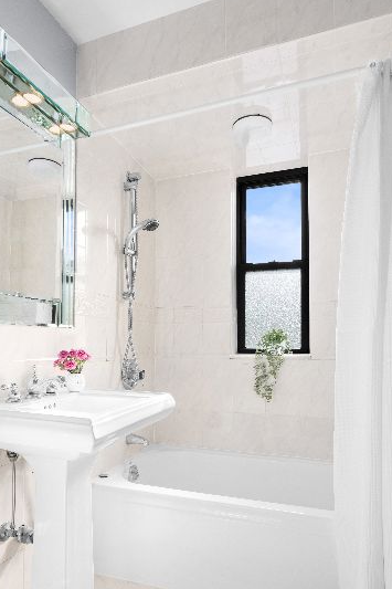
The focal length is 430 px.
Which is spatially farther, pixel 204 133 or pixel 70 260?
pixel 204 133

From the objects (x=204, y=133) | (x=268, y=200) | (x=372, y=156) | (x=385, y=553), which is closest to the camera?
(x=385, y=553)

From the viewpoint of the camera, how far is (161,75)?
6.51 feet

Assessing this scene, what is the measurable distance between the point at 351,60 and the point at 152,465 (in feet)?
7.67

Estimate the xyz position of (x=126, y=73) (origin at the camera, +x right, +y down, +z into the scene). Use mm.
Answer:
(-317, -983, 2052)

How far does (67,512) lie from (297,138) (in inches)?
88.7

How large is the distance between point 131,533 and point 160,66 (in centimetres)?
208

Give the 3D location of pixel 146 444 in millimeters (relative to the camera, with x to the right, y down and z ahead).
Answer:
(-320, 969, 2651)

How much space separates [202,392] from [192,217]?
3.95 feet

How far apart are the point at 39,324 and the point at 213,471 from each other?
5.04ft

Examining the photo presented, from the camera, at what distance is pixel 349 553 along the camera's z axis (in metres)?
1.43

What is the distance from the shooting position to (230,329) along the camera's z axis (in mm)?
2841

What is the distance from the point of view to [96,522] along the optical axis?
190 centimetres

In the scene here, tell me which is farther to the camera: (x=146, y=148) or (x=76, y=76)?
(x=146, y=148)

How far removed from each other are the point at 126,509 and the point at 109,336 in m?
0.93

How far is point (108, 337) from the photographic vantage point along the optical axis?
2.38 meters

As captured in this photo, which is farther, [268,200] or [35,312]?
[268,200]

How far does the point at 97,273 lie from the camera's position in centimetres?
230

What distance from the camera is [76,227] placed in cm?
210

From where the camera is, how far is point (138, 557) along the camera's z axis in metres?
1.82

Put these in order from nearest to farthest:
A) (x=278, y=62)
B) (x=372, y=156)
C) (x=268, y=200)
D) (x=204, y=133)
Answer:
1. (x=372, y=156)
2. (x=278, y=62)
3. (x=204, y=133)
4. (x=268, y=200)

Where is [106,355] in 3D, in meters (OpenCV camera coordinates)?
(-0.50, 0.34, 2.34)

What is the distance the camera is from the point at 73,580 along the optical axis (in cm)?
139
